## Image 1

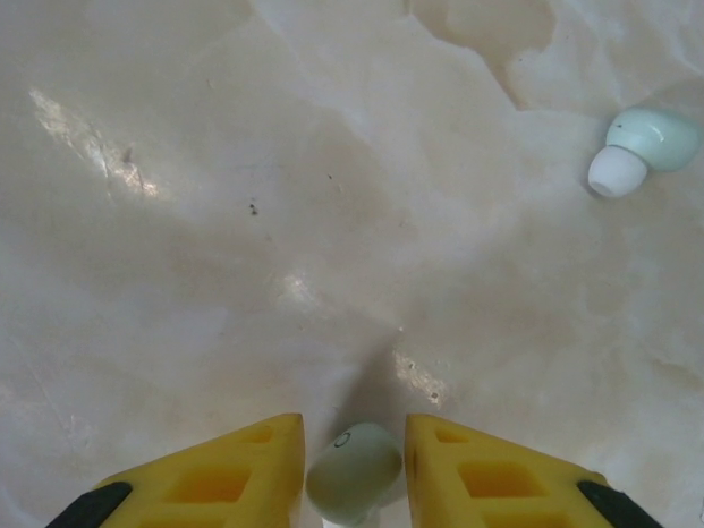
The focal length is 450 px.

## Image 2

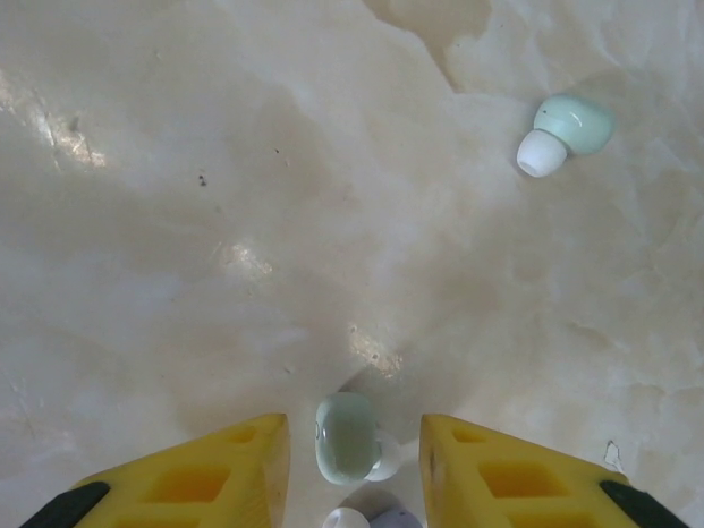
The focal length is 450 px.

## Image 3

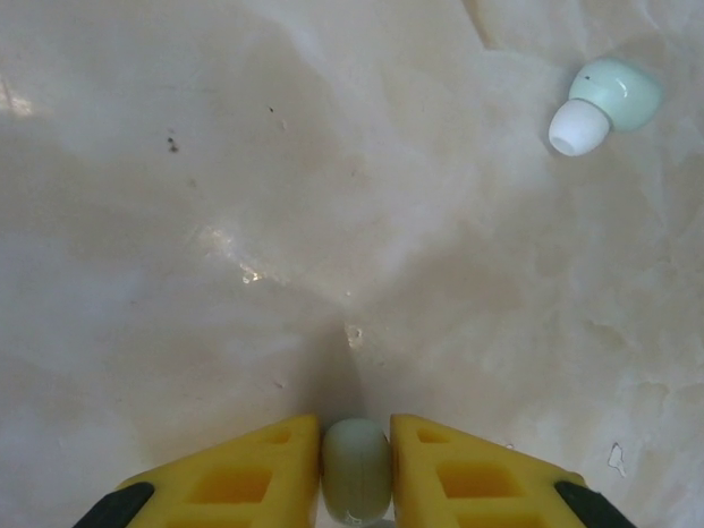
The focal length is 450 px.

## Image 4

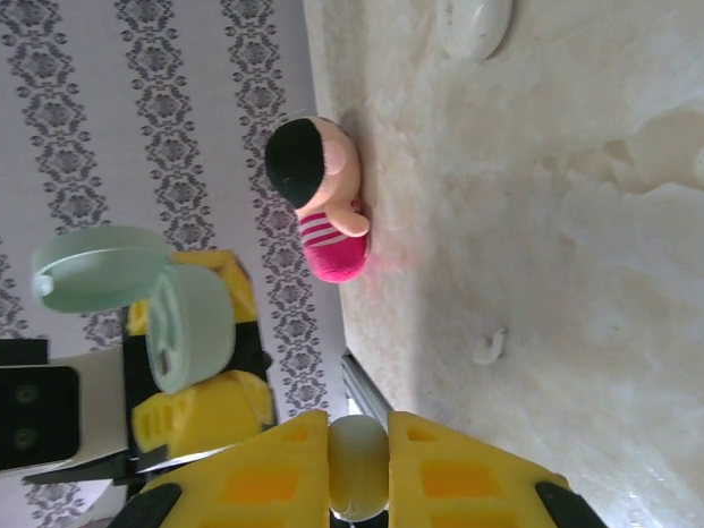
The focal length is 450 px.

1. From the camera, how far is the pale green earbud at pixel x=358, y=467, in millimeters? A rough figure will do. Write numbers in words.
eighty-five millimetres
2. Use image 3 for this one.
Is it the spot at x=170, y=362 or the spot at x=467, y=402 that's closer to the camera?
the spot at x=170, y=362
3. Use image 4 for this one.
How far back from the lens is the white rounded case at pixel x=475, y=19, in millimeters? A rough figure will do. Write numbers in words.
two hundred five millimetres
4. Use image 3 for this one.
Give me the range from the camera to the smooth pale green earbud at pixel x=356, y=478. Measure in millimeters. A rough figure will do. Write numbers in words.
eighty-seven millimetres
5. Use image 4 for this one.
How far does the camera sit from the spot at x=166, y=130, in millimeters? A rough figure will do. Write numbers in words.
six hundred nineteen millimetres
